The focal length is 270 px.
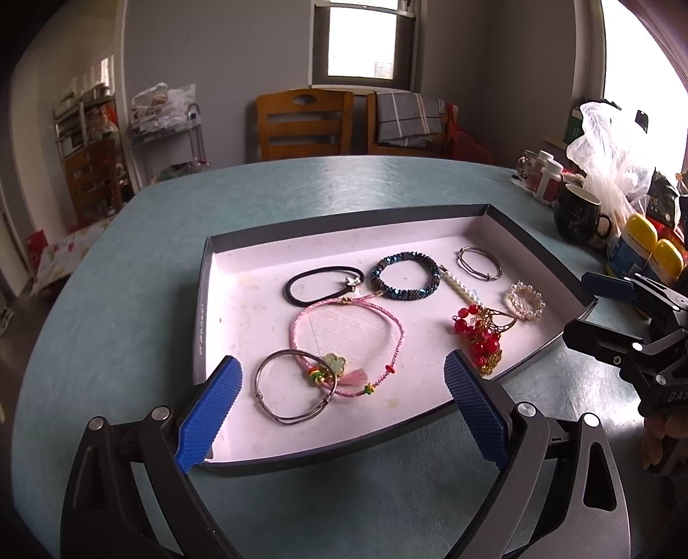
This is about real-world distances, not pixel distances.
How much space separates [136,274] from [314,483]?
0.26 m

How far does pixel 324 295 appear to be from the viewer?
202mm

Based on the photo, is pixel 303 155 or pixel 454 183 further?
pixel 303 155

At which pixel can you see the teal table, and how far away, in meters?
(129,280), 0.210 meters

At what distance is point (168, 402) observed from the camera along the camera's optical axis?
0.13m

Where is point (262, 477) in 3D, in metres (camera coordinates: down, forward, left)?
(0.099, 0.105, 0.042)

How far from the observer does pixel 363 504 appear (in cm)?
9.7

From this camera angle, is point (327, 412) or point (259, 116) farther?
point (259, 116)

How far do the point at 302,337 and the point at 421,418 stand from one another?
3.85 inches

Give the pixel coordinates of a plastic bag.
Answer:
(611, 151)

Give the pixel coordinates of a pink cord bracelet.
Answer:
(402, 340)

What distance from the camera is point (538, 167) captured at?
40.6 centimetres

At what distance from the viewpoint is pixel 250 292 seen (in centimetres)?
20.2

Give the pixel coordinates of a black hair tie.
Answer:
(353, 283)

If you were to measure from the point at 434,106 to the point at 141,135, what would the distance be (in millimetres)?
1248

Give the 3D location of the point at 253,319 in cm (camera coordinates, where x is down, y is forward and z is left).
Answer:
(2.5, 18.2, 6.6)

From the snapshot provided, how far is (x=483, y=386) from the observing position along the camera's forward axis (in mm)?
80

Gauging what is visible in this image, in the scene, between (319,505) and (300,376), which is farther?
(300,376)

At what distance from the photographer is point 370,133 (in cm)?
97.6

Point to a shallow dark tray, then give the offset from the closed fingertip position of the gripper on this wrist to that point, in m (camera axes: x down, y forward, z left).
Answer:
[202, 310], offset (-0.019, 0.012, 0.085)

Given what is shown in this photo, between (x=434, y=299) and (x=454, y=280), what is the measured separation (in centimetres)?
3.2

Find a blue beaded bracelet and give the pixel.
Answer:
(409, 295)

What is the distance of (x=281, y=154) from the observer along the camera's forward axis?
1.05 metres
